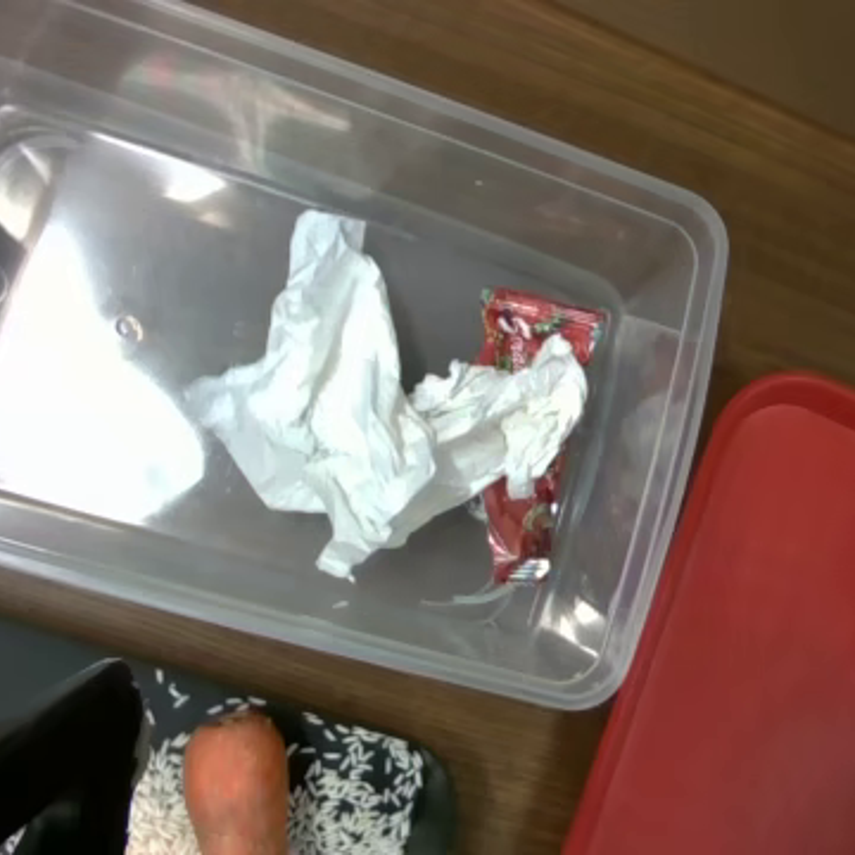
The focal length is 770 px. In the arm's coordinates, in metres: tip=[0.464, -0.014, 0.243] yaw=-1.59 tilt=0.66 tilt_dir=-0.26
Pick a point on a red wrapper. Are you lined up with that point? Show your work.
Red wrapper: at (526, 319)
Spot straight below the gripper: (413, 606)
Gap right in the image ~ 0.045 m
Gap up in the image ~ 0.127 m
Image right, in the arm's axes = (cos(yaw), sin(yaw)) = (cos(-1.59), sin(-1.59)) = (-0.019, -1.000)
Image up, in the arm's axes = (-sin(yaw), cos(yaw)) = (1.000, -0.019)
Move = gap right * image right + gap up * image up = 0.045 * (-0.019, -1.000) + 0.127 * (1.000, -0.019) = (0.126, -0.047) m
New position = tip + move = (0.464, -0.014) + (0.126, -0.047) = (0.590, -0.061) m
Distance to move = sqrt(0.126**2 + (-0.047)**2) = 0.134 m
Lined up (within 0.02 m)? 0.134 >= 0.02, so no
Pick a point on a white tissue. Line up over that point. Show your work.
White tissue: at (350, 452)
Spot straight below the gripper: (413, 606)
Gap right in the image ~ -0.029 m
Gap up in the image ~ 0.061 m
Image right, in the arm's axes = (cos(yaw), sin(yaw)) = (cos(-1.59), sin(-1.59)) = (-0.019, -1.000)
Image up, in the arm's axes = (-sin(yaw), cos(yaw)) = (1.000, -0.019)
Move = gap right * image right + gap up * image up = -0.029 * (-0.019, -1.000) + 0.061 * (1.000, -0.019) = (0.062, 0.028) m
New position = tip + move = (0.464, -0.014) + (0.062, 0.028) = (0.526, 0.014) m
Distance to move = sqrt(0.062**2 + 0.028**2) = 0.068 m
Lined up to begin with (within 0.02 m)? 0.068 >= 0.02, so no
